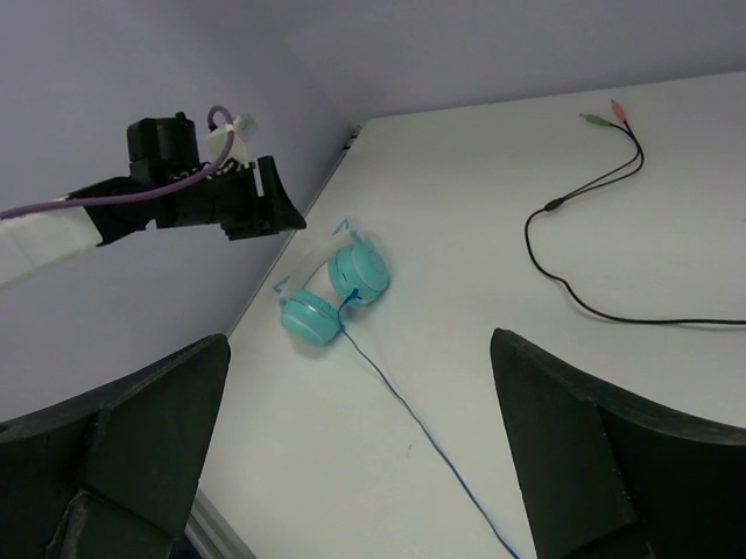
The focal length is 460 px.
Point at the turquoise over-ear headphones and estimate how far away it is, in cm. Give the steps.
Pixel: (356, 267)
Endpoints: (285, 328), (374, 246)
Size in the image = sqrt((374 - 285)^2 + (328 - 246)^2) = 121 px
Actual size ≈ 15.8 cm
Depth = focal length * actual size / size in the image = 460 * 15.8 / 121 = 60.1 cm
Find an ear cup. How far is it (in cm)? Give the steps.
Pixel: (309, 317)
Endpoints: (285, 302), (336, 333)
Size in the image = sqrt((336 - 285)^2 + (333 - 302)^2) = 60 px
Actual size ≈ 7.8 cm
Depth = focal length * actual size / size in the image = 460 * 7.8 / 60 = 59.8 cm
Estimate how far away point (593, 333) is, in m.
0.43
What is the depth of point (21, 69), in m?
0.61
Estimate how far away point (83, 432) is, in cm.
7.6
